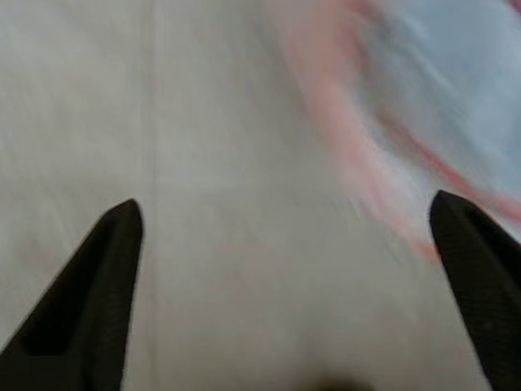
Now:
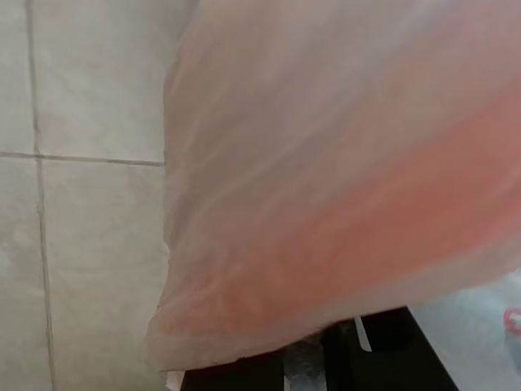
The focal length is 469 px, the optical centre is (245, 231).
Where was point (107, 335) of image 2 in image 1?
[199, 348]
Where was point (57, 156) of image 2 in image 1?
[166, 197]
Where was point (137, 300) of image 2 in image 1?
[224, 317]
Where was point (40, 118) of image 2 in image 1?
[155, 169]
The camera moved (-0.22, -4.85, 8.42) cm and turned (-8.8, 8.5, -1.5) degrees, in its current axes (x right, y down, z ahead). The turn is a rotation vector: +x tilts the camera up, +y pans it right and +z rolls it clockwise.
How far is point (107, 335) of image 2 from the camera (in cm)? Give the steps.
In image 1: (199, 348)
Lens distortion: small
With the camera's turn undone = (199, 348) rotated by (8.8, -8.5, 1.5) degrees = (127, 274)
Disparity in y = 274 - 335 = -61 px
Pixels from centre = 274 - 231 = 43 px
Depth = (focal length × move down - pixels from centre × move ahead) / disparity = (469 × (-4.85) - 43 × 8.42) / (-61) = (-2274.65 - 362.06) / (-61) = -2636.71 / (-61) = 43.2 cm
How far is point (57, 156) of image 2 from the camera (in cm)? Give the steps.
In image 1: (166, 197)
Lens distortion: small
With the camera's turn undone = (166, 197) rotated by (8.8, -8.5, 1.5) degrees = (91, 117)
Disparity in y = 117 - 156 = -39 px
Pixels from centre = 117 - 231 = -114 px
Depth = (focal length × move down - pixels from centre × move ahead) / disparity = (469 × (-4.85) - (-114) × 8.42) / (-39) = (-2274.65 - (-959.88)) / (-39) = -1314.77 / (-39) = 33.7 cm
